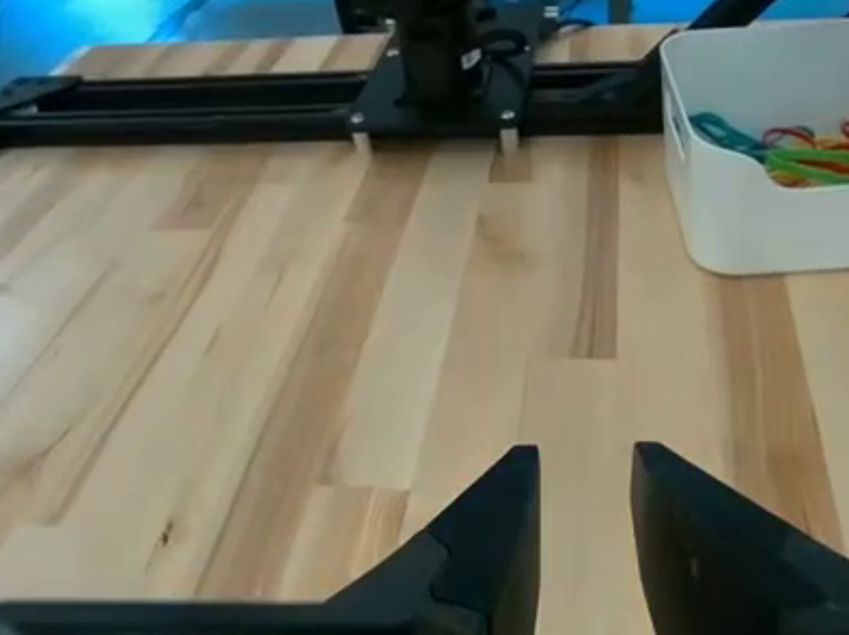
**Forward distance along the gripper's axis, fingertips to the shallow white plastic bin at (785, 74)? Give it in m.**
0.376

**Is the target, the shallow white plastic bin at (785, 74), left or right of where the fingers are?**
right

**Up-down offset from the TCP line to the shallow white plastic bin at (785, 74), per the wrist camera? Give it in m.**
0.072 up

